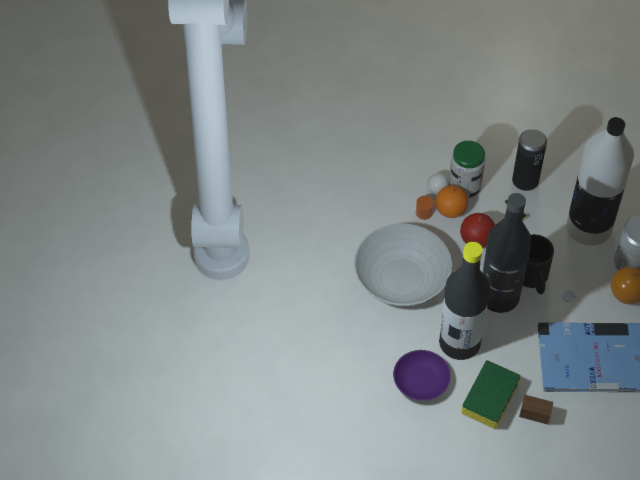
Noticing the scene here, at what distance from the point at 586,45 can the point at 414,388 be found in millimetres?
914

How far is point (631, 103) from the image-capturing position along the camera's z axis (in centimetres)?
266.8

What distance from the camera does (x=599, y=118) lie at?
2647mm

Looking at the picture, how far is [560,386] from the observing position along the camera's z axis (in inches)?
90.06

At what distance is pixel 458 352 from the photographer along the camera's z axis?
231.3cm

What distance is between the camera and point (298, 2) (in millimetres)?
2849

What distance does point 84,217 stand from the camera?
252.9cm

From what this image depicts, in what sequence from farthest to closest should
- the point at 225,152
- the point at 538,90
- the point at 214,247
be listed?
the point at 538,90, the point at 214,247, the point at 225,152

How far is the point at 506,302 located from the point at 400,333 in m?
0.201

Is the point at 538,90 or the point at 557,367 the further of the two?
the point at 538,90

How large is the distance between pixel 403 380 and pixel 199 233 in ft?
1.488

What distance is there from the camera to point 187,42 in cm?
208.7

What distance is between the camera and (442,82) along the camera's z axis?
8.891ft

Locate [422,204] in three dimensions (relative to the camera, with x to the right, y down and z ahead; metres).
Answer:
(0.198, -0.068, 2.491)

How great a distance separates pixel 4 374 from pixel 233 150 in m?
0.644

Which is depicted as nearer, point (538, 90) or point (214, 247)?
point (214, 247)

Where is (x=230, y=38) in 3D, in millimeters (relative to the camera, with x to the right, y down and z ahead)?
(-157, -354, 2271)
